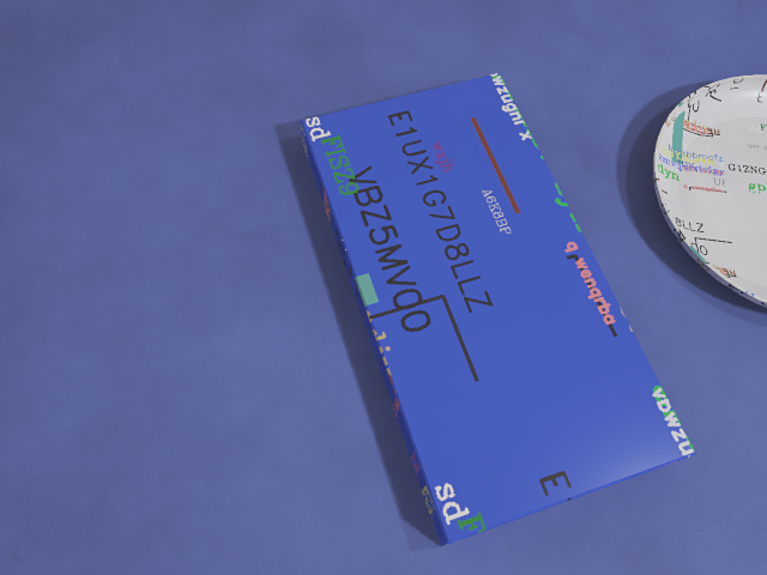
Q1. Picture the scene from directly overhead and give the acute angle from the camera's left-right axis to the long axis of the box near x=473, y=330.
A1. Around 72°

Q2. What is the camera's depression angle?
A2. Around 65°

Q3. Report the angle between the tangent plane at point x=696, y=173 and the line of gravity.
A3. Around 90°

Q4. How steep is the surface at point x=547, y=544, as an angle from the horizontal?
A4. Around 0°

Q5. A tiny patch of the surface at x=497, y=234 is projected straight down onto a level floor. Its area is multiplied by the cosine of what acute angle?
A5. Around 0°

